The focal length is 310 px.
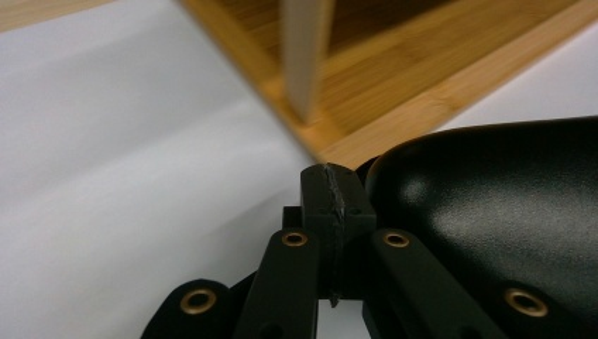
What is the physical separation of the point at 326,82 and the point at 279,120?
0.04 meters

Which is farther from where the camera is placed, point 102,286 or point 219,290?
point 102,286

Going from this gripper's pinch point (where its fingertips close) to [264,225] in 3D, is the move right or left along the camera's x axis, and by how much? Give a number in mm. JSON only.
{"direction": "left", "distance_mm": 26}

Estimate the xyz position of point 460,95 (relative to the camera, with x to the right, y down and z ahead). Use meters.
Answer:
(0.092, -0.042, 0.173)

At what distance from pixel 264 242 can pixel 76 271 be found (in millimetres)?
80

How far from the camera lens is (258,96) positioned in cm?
17.8

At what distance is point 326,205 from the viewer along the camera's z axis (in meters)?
0.08

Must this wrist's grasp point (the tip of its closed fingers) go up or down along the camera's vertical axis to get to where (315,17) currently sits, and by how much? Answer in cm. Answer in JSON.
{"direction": "up", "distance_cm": 6.2}

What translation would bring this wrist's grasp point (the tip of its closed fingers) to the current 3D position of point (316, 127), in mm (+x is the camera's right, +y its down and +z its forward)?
(-1, -29, 46)

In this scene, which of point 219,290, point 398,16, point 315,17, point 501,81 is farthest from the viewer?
point 398,16

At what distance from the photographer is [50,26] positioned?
0.20 metres

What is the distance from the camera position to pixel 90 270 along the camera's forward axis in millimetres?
129

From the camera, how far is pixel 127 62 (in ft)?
0.63

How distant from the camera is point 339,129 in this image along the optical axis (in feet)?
0.53

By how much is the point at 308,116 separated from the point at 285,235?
0.09 m

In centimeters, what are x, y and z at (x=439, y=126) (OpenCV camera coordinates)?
(7.8, -2.4, 16.9)

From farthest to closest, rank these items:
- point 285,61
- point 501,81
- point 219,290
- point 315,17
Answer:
point 501,81, point 285,61, point 315,17, point 219,290

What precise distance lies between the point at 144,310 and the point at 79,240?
0.148 feet

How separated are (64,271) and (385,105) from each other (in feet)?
0.57

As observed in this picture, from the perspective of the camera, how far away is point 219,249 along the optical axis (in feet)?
0.44

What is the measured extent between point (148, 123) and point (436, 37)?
0.621 ft

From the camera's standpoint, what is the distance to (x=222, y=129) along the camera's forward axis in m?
0.17

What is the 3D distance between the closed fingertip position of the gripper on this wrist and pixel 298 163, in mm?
48

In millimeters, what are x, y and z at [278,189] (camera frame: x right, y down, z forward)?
(-10, 10, 151)

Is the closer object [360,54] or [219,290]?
[219,290]

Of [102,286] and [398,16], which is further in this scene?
[398,16]

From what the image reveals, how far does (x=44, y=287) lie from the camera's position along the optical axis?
0.411ft
